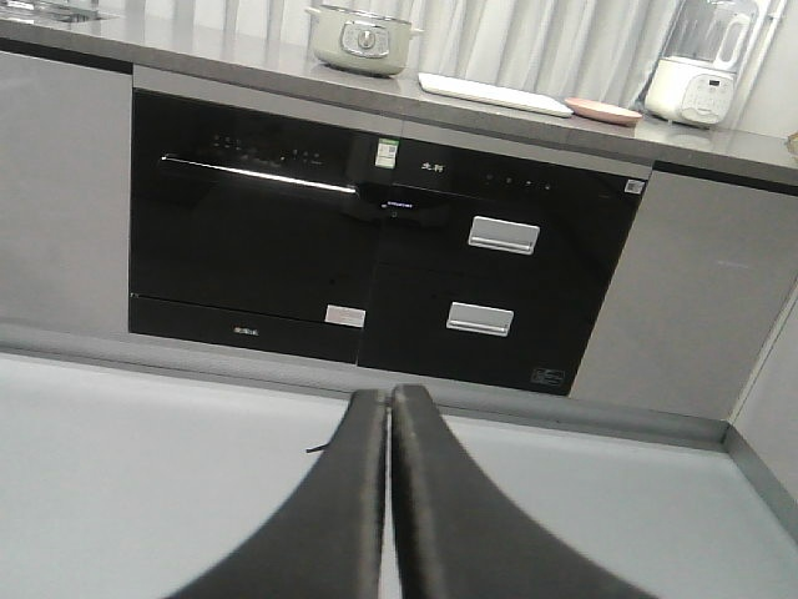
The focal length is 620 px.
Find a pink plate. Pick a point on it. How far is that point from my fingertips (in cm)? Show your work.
Where the fingertips would meet: pixel (385, 427), depth ≈ 12.0 cm
Pink plate: pixel (605, 111), depth ≈ 152.9 cm
Ahead = object depth - fingertip depth = 152.9 - 12.0 = 140.9 cm
Right of the fingertips ≈ 54.5 cm
Down from the fingertips ≈ -42.9 cm
Total distance = sqrt(ahead^2 + right^2 + down^2) = sqrt(140.9^2 + 54.5^2 + (-42.9)^2) = 157.0 cm
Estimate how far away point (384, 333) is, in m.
1.620
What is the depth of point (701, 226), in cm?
149.7
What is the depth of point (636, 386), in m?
1.704
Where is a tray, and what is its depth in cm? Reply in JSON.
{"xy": [495, 94], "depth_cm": 159.1}
